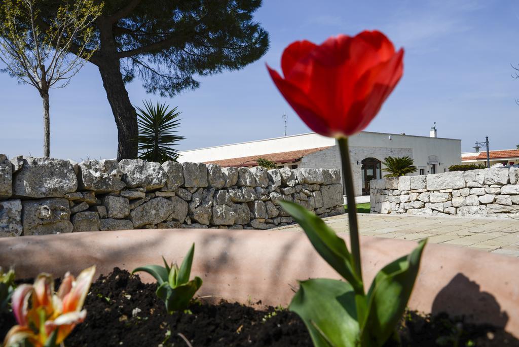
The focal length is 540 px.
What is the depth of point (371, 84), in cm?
71.4
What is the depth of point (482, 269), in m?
0.80
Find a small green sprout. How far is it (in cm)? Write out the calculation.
Pixel: (174, 282)
Edges: (163, 257), (186, 308)
Span in pixels = √((186 − 163)² + (308 − 257)²) = 56 px
True span ≈ 9.0 cm
Depth = focal length × true span ÷ span in pixels = 540 × 9.0 ÷ 56 = 86.8 cm
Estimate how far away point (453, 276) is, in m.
0.81
